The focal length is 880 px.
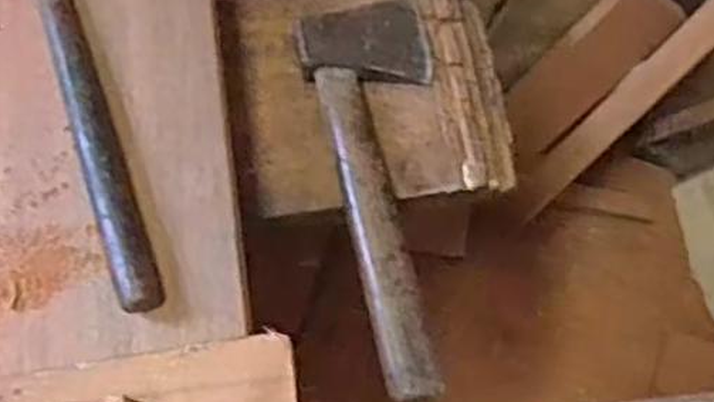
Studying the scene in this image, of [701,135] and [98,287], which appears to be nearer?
[98,287]

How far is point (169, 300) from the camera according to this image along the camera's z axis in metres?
0.566

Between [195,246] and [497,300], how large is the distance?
87.3cm

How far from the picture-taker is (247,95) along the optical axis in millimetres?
717

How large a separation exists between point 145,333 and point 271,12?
0.304 m

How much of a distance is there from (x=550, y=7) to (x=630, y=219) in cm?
39.6

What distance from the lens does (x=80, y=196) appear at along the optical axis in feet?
1.949

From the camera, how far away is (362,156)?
2.165 feet

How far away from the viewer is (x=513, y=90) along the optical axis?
1.295 m

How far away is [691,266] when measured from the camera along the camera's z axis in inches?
53.93

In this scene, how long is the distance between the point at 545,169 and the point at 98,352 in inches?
35.45

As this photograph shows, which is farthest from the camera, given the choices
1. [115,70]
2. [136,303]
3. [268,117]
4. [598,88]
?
[598,88]

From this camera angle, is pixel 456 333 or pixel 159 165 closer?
pixel 159 165

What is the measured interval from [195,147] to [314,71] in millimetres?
133

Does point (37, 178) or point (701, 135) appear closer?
point (37, 178)

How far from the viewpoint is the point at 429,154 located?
68.7 cm

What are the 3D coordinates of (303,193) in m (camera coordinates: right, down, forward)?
(-0.041, -0.006, 0.676)

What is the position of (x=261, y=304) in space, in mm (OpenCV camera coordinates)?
(-137, 149, 1274)

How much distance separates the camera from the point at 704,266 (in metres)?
1.348

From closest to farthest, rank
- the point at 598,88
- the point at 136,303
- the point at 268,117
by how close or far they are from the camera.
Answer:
the point at 136,303, the point at 268,117, the point at 598,88

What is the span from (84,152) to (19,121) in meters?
0.059

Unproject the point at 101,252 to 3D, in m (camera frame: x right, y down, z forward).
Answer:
(-0.168, 0.033, 0.582)

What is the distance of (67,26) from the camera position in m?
0.632
